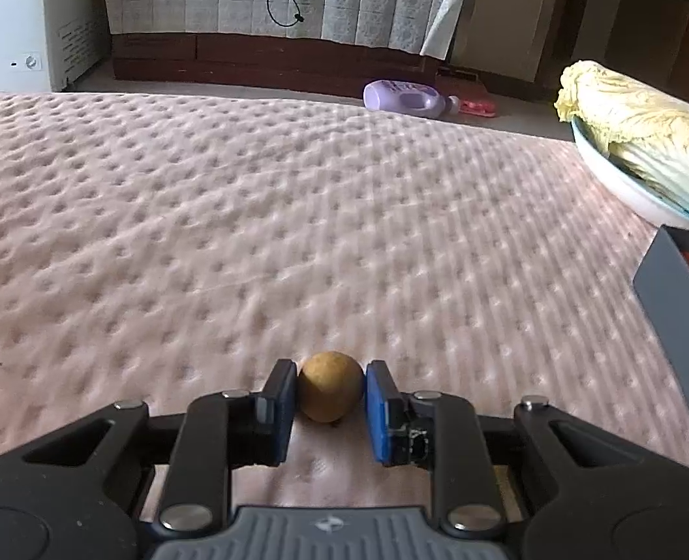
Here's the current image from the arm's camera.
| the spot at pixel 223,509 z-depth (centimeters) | 6.4 |
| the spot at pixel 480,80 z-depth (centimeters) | 188.1 |
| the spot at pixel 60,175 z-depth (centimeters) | 25.5 |
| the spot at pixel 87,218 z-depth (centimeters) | 22.9 |
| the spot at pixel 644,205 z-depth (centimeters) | 28.3 |
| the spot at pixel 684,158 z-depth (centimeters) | 29.5 |
